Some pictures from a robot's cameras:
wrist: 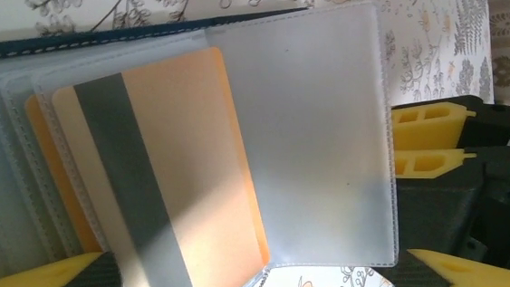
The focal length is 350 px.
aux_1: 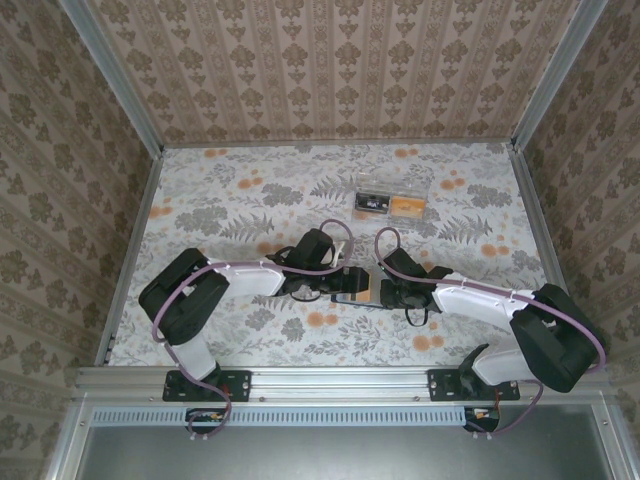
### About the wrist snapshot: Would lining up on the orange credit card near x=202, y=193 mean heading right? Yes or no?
No.

